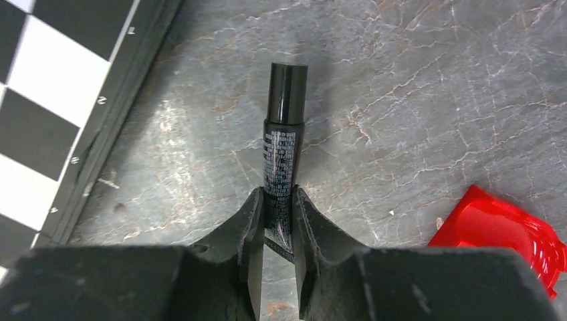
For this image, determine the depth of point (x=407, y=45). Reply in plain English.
Measured from the camera, point (x=407, y=45) is 143 millimeters away.
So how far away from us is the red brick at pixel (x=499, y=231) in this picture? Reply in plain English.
The camera sees the red brick at pixel (x=499, y=231) at a depth of 162 millimeters.
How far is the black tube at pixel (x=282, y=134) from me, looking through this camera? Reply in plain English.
The distance between the lens and the black tube at pixel (x=282, y=134) is 122 millimeters.
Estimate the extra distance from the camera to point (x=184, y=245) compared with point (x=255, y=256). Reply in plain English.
From the camera, point (x=184, y=245) is more distant than point (x=255, y=256) by 98 millimeters.
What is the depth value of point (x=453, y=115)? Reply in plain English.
The picture puts point (x=453, y=115) at a depth of 156 millimeters.
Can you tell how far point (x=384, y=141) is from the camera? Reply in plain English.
The range from the camera to point (x=384, y=141) is 161 millimeters.
